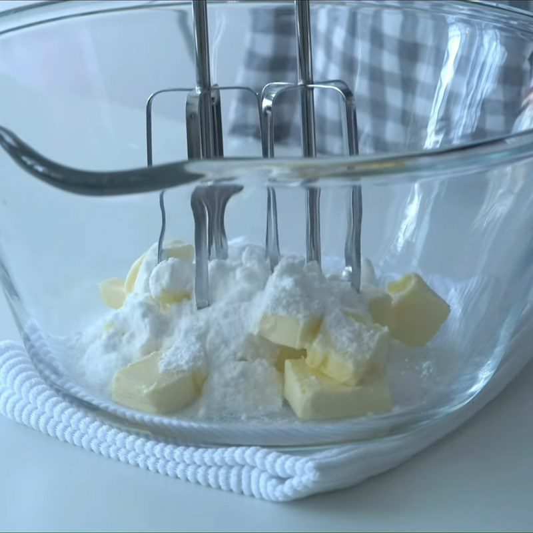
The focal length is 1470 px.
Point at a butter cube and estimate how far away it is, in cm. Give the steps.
Position in the image: (332, 394)
Edges: (284, 386), (392, 404)
Span in the image = sqrt((392 - 284)^2 + (404 - 386)^2) = 109 px
Physical span ≈ 3.6 cm
Depth = focal length * physical span / span in the image = 1470 * 3.6 / 109 = 48.6 cm
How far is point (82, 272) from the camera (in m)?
0.525
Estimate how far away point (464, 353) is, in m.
0.518
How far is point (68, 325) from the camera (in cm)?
53.4
